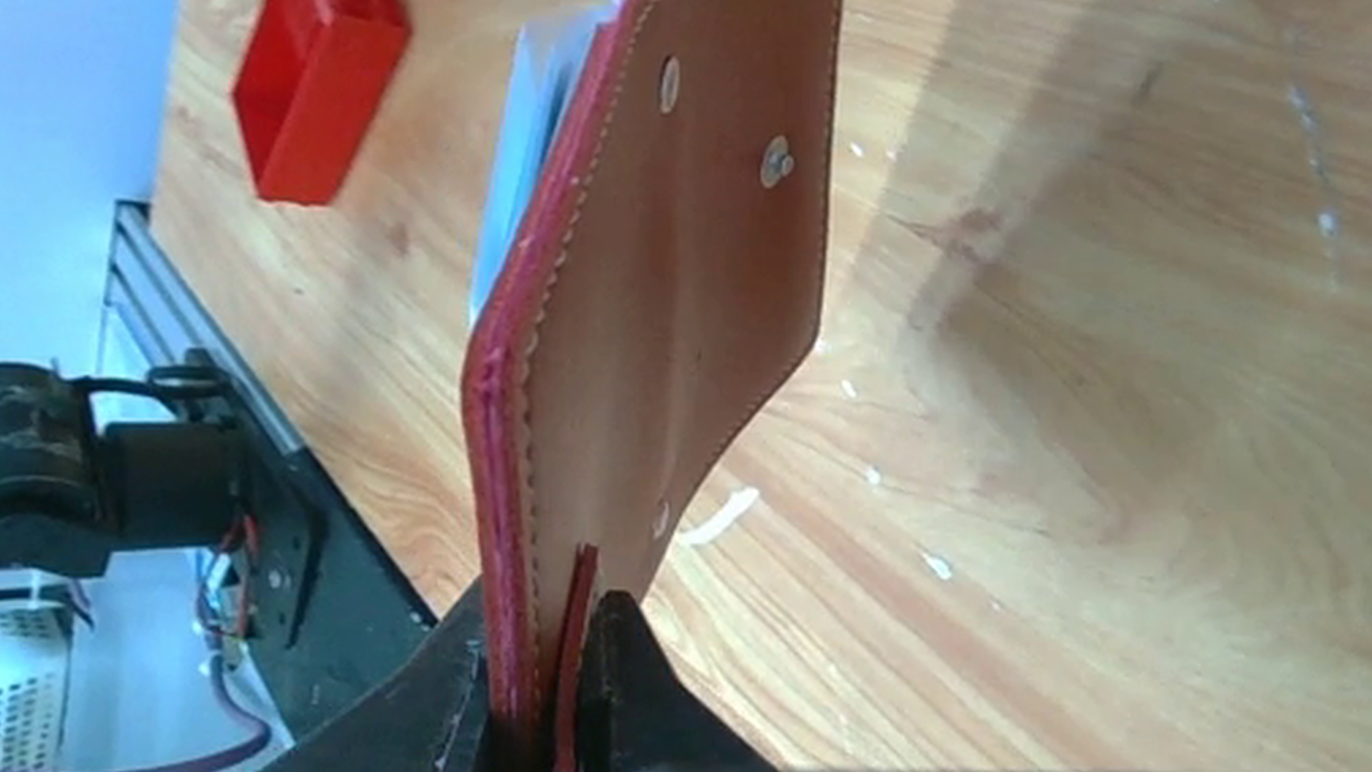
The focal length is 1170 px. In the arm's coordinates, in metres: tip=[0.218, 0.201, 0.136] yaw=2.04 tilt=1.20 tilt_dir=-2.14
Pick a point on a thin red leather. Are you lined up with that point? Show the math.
Thin red leather: pixel (650, 319)
Going straight down, the gripper lands at: (1084, 569)
Error right in the picture ≈ 0.004 m
Error up in the picture ≈ 0.037 m
Picture right, in the arm's axes = (cos(yaw), sin(yaw)) = (cos(2.04), sin(2.04)) = (-0.452, 0.892)
Picture up, in the arm's axes = (-sin(yaw), cos(yaw)) = (-0.892, -0.452)
Move = error right · picture right + error up · picture up = 0.004 · (-0.452, 0.892) + 0.037 · (-0.892, -0.452) = (-0.035, -0.013) m
New position = tip + move = (0.218, 0.201) + (-0.035, -0.013) = (0.183, 0.188) m
Length of the move = √((-0.035)² + (-0.013)²) = 0.037 m
Lined up (within 0.02 m)? 0.037 ≥ 0.02, so no
